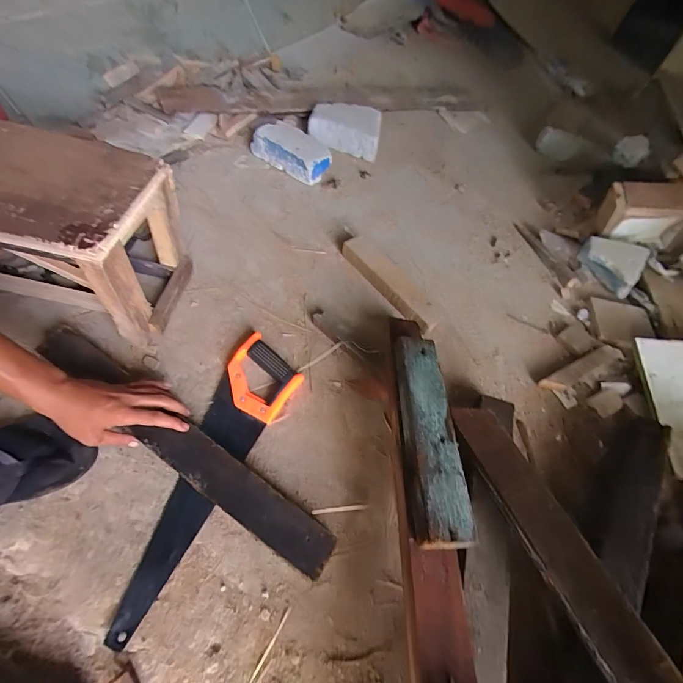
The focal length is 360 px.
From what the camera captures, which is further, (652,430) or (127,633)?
(652,430)

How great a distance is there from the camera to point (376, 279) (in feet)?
2.45

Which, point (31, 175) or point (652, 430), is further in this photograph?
point (652, 430)

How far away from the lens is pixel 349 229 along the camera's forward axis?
84.5cm

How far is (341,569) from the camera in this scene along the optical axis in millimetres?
474

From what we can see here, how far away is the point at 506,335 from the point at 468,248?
273 millimetres

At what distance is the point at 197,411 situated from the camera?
1.872 ft

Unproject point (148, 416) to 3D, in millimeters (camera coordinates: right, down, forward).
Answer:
(-261, 102, 481)

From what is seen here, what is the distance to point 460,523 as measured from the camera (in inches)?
16.21

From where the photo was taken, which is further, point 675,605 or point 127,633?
point 675,605

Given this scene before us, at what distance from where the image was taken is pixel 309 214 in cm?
87.8

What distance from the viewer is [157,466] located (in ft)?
1.69

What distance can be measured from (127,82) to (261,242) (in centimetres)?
67.1

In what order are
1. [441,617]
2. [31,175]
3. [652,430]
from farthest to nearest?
1. [652,430]
2. [31,175]
3. [441,617]

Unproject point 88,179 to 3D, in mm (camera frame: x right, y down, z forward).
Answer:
(-369, -237, 521)

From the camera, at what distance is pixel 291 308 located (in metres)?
0.70

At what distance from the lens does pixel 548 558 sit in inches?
16.65

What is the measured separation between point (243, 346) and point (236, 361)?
0.103 feet

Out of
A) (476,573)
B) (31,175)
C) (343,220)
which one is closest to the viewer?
(476,573)

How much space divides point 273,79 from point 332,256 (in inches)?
35.25

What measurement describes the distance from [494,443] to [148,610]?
494mm

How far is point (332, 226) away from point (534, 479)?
2.154ft

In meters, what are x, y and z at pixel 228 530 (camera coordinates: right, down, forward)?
(-0.153, 0.257, 0.485)
